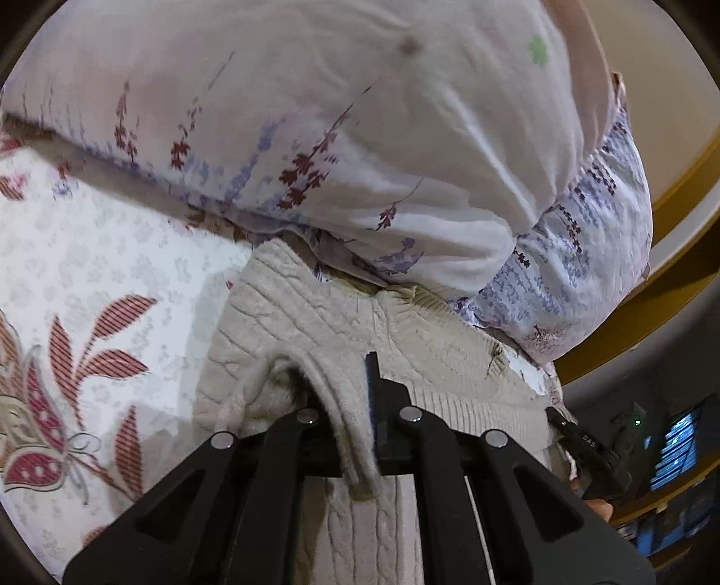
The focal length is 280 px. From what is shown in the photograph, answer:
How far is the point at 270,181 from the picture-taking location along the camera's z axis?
12.4 centimetres

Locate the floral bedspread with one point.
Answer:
(113, 252)

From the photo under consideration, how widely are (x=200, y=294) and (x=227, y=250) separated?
3.4 cm

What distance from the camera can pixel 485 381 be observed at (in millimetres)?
270

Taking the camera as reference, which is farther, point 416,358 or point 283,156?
point 416,358

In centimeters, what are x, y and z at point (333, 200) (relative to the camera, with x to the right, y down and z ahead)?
(-1.3, -4.9, 13.9)

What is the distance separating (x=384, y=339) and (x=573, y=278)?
0.972ft

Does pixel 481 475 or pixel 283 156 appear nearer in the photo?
pixel 481 475

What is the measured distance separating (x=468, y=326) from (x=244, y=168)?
0.851ft

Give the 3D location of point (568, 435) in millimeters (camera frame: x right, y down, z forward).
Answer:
(283, 190, 255)

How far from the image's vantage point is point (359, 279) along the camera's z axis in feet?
0.675

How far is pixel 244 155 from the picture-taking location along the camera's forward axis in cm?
10.9

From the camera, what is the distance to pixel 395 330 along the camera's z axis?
20.1cm

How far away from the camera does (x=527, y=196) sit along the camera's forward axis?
7.30 inches

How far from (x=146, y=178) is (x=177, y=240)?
1.89 inches

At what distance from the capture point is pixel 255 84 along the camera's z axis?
0.269 feet

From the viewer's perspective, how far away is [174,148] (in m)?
0.098

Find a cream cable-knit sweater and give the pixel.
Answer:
[315, 324]

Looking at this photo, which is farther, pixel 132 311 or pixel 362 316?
pixel 362 316
